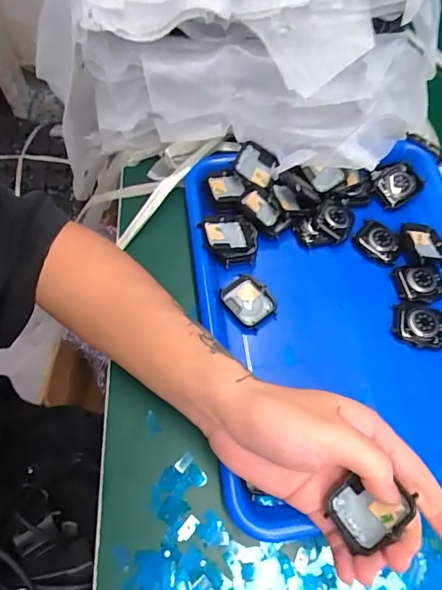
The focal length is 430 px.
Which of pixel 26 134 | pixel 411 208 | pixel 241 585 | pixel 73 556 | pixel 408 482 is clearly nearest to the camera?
pixel 408 482

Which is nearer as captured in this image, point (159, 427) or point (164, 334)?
point (164, 334)

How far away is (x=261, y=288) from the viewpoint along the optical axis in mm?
379

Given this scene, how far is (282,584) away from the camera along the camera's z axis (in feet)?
0.954

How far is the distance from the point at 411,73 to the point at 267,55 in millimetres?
134

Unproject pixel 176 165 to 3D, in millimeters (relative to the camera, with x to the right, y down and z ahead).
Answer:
(-44, -126, 419)

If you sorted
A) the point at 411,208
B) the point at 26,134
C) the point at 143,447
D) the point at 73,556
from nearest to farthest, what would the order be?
the point at 143,447
the point at 73,556
the point at 411,208
the point at 26,134

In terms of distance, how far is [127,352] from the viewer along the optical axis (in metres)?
0.317

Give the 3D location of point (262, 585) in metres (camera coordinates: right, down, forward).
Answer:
(0.028, 0.196, 0.290)

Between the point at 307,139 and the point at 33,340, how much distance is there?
82.1cm

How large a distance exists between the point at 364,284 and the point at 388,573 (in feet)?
0.736

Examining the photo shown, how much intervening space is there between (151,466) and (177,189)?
0.867 ft

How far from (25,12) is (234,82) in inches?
53.34

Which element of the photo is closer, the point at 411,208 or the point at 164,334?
the point at 164,334

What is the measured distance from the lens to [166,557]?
29.8 cm

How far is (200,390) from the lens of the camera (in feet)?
0.900

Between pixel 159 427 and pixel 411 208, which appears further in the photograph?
pixel 411 208

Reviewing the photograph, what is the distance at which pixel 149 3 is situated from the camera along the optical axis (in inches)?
12.48

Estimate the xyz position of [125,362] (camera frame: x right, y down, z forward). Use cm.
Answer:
(-7.2, 5.1, 32.2)

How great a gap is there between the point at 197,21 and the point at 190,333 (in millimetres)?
246

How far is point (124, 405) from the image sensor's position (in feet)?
1.130

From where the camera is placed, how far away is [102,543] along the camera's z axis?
0.303 m

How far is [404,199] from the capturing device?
16.61 inches
